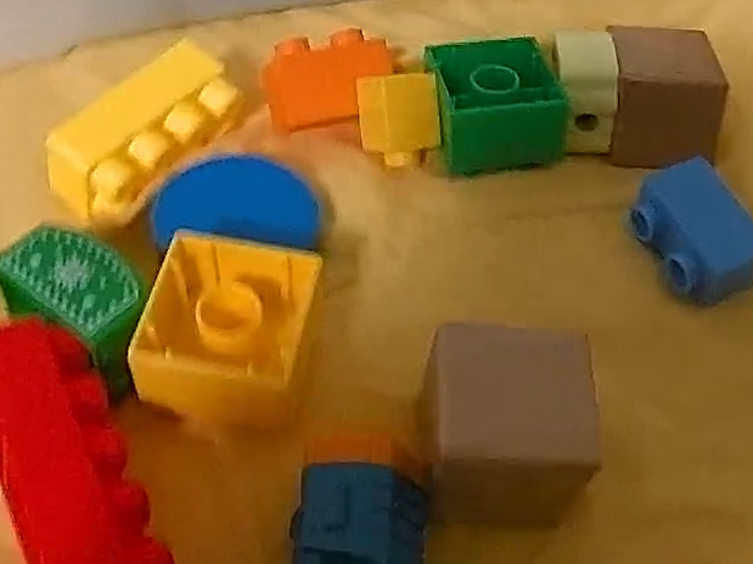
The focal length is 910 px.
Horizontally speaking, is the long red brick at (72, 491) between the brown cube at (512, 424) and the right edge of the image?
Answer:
No.
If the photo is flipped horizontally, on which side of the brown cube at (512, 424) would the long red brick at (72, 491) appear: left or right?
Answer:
Right.
